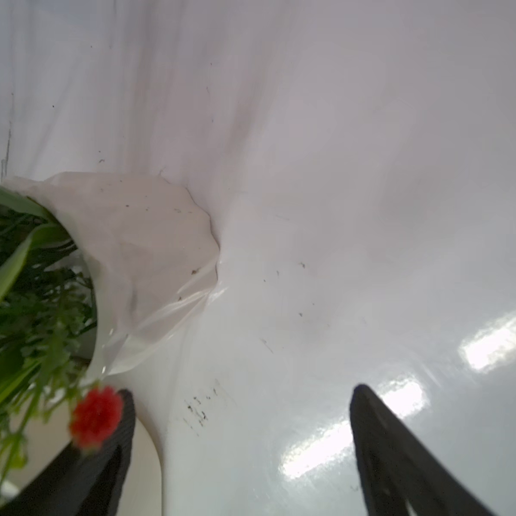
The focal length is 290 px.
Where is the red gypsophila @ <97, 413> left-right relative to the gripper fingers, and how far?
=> Left 4.0 cm
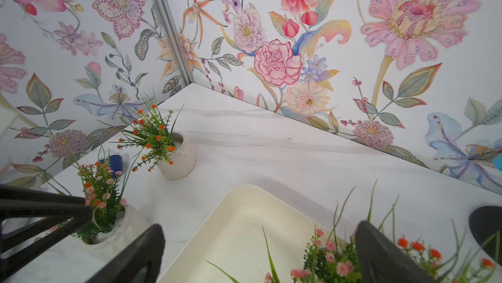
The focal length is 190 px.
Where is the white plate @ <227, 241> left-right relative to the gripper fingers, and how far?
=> Left 6.0 cm
